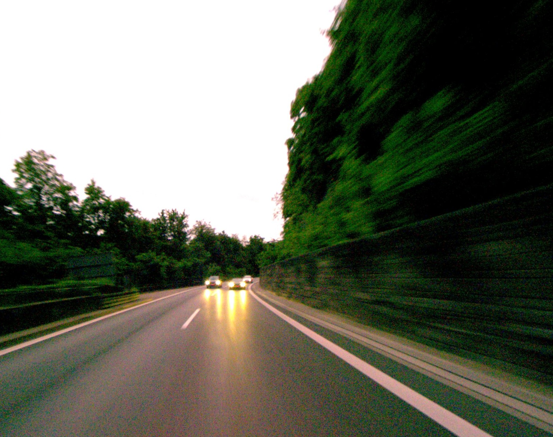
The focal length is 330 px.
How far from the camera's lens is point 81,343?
7278 millimetres

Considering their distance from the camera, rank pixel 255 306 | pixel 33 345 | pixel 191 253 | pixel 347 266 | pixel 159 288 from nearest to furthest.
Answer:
pixel 33 345 < pixel 347 266 < pixel 255 306 < pixel 159 288 < pixel 191 253

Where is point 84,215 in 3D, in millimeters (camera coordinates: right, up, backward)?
(-35830, 1138, -56308)

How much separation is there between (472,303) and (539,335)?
3.87ft

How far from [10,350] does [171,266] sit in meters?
58.7

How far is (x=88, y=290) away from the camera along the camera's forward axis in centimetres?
1297

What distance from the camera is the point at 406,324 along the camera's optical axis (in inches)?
297

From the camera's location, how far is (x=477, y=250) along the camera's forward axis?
5903 millimetres

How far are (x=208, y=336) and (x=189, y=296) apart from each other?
18191 millimetres

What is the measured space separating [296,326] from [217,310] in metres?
6.31

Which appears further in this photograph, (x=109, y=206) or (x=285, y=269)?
(x=109, y=206)

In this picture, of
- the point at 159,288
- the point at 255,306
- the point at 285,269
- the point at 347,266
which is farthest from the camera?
the point at 159,288

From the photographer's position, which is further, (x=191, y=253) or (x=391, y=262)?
(x=191, y=253)

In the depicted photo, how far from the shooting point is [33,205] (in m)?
47.2

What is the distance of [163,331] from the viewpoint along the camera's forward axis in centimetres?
907

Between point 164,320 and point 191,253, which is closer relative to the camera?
point 164,320

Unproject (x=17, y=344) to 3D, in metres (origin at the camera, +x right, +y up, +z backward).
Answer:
(-6.34, -2.98, -6.54)

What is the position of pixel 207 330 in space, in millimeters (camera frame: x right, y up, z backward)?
(-2100, -3402, -9399)

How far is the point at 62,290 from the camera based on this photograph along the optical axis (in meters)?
12.9

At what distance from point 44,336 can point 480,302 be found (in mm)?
9926

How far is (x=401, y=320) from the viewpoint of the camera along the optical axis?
7712mm

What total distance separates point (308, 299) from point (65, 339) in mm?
10738

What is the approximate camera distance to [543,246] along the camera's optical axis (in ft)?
16.0
